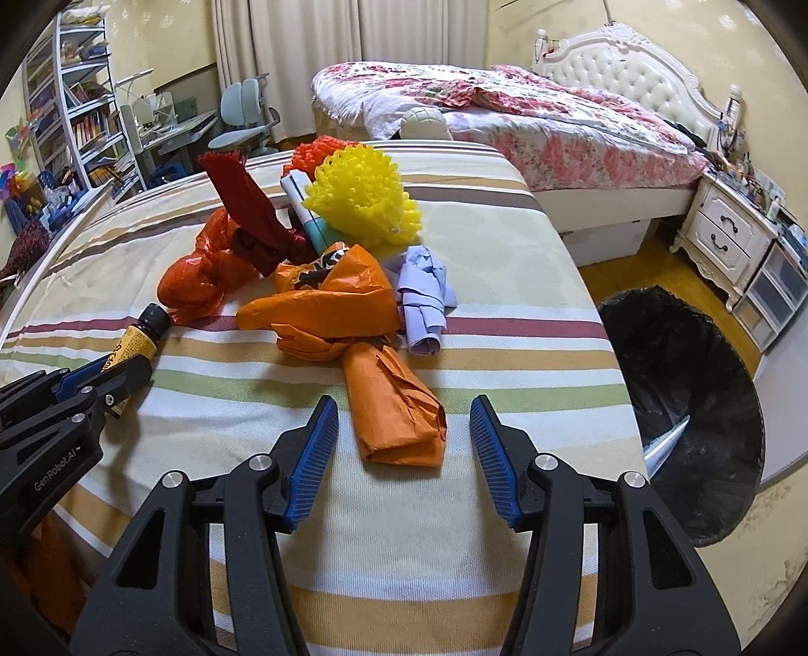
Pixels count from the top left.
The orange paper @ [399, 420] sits 105 mm from the camera.
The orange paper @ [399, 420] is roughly 32 mm across.
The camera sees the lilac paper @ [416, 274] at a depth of 147 mm.
